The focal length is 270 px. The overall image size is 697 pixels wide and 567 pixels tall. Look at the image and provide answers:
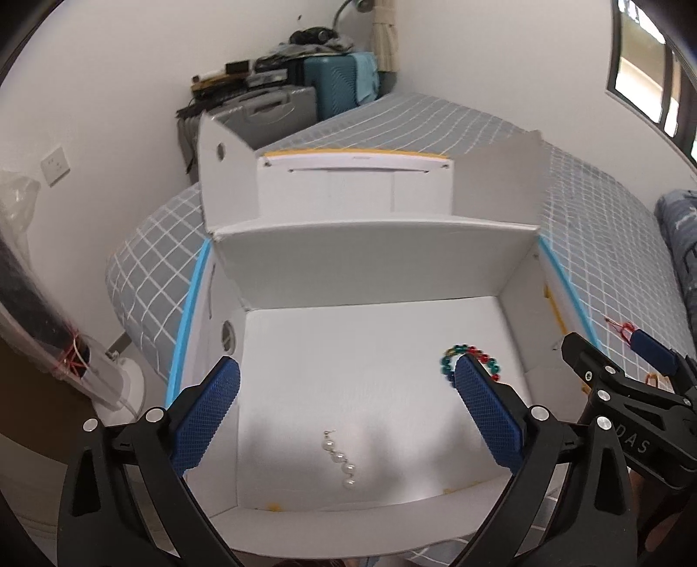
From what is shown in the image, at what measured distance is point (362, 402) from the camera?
0.24 meters

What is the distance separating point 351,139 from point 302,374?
26.59 inches

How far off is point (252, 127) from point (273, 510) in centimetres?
85.7

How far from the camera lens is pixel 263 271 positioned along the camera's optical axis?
10.00 inches

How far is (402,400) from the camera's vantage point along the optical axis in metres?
0.25

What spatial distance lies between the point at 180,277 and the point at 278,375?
0.697ft

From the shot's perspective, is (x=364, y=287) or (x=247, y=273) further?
(x=364, y=287)

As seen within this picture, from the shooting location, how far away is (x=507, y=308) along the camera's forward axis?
0.30 meters

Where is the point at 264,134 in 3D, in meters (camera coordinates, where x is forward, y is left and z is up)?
(0.703, 0.255, 0.470)

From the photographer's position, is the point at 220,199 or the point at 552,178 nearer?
the point at 220,199

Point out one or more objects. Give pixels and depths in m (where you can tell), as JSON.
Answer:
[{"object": "colourful bead bracelet", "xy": [449, 356]}, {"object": "open white cardboard box", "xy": [375, 262], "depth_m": 0.258}, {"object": "pearl string", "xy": [340, 458]}]

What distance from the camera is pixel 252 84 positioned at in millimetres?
664

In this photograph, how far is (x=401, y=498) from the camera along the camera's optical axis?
18.6 cm

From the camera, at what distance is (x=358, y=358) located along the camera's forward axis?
0.27 metres

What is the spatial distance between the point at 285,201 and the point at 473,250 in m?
0.30

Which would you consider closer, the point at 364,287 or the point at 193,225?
the point at 364,287

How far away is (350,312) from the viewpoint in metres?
0.31

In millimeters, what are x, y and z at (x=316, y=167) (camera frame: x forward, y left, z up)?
(412, 50, 197)
